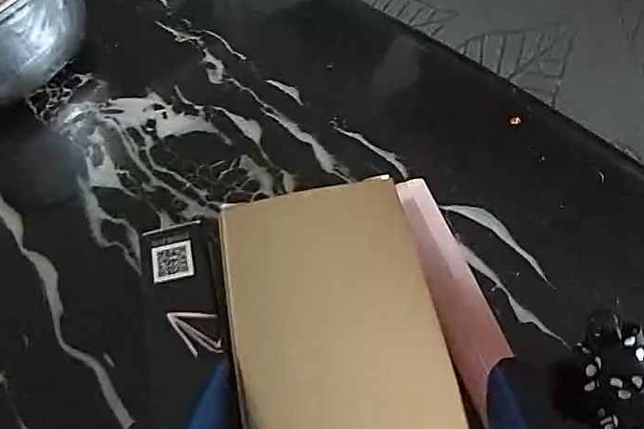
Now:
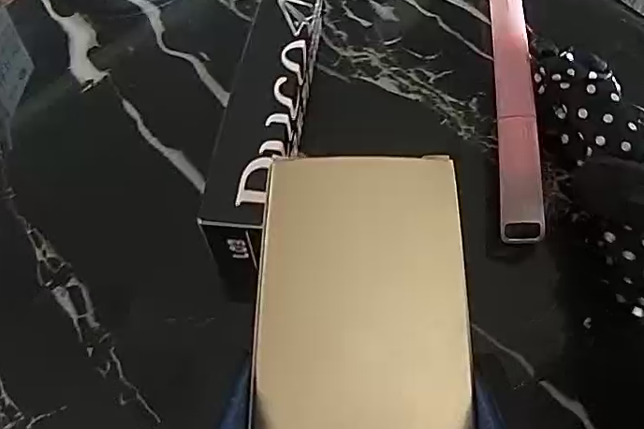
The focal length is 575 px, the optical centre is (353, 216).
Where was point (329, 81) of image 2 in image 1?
hidden
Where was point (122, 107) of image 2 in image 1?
out of view
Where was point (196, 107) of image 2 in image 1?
out of view
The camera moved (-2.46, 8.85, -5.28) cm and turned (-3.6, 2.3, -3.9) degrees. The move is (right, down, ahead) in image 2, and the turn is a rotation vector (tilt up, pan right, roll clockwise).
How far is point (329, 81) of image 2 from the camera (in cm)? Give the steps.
In image 1: hidden, so can't triangulate
Depth ≈ 20.3 cm
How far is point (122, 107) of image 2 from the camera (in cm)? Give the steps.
In image 1: out of view, so can't triangulate
Depth ≈ 19.3 cm
